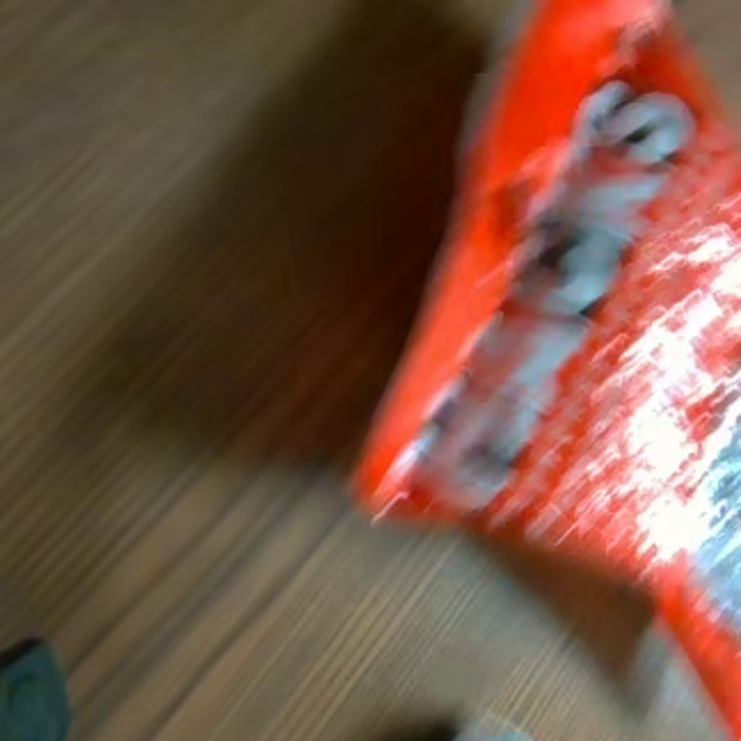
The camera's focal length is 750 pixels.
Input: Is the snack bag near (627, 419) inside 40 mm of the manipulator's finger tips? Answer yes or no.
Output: No.
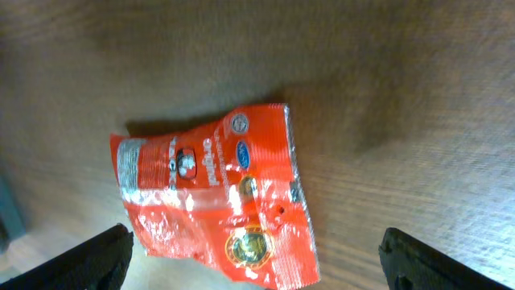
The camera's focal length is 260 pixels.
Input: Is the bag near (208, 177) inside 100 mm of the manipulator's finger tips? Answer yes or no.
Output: Yes.
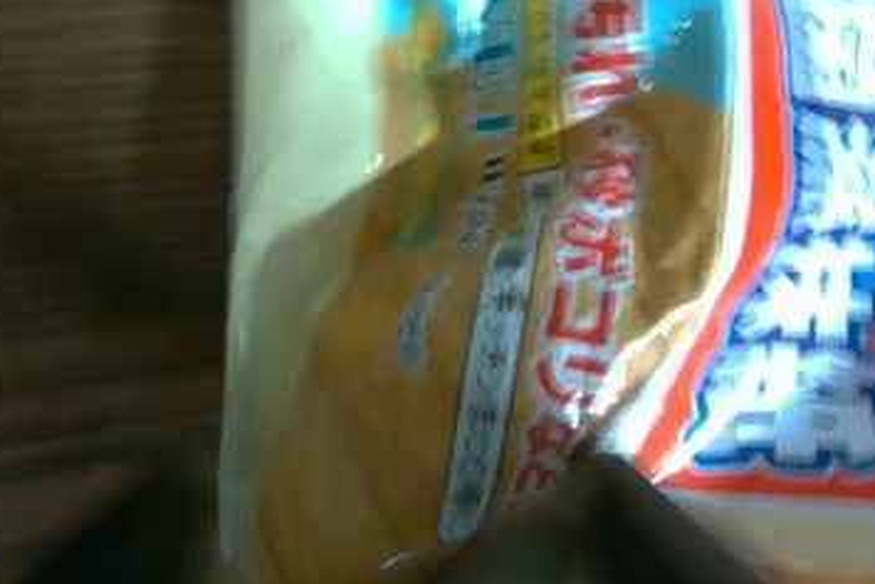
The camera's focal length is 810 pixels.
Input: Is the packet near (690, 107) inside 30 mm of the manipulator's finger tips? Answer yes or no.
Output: No.
